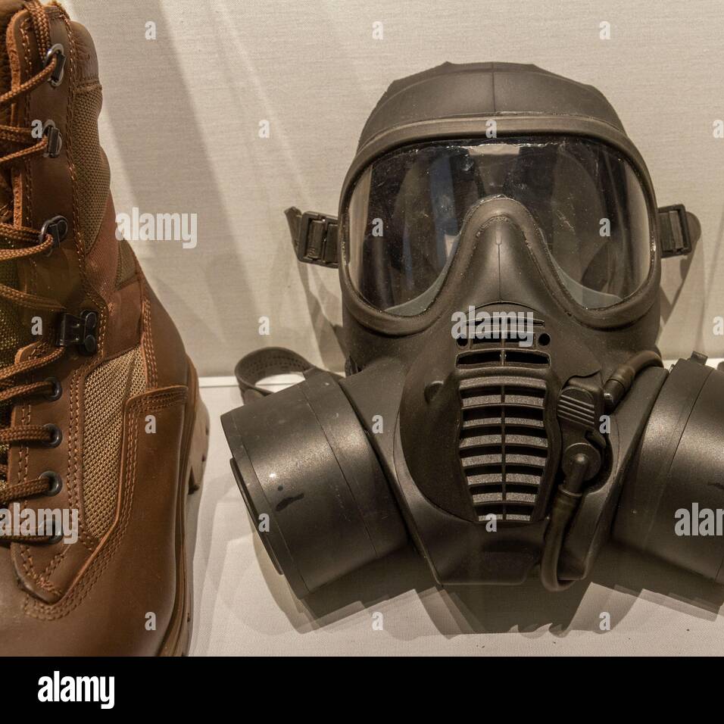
### camera to the gas mask at (498, 359) distance pls
In cm, please. Reply in plain English.
49.7cm from the camera.

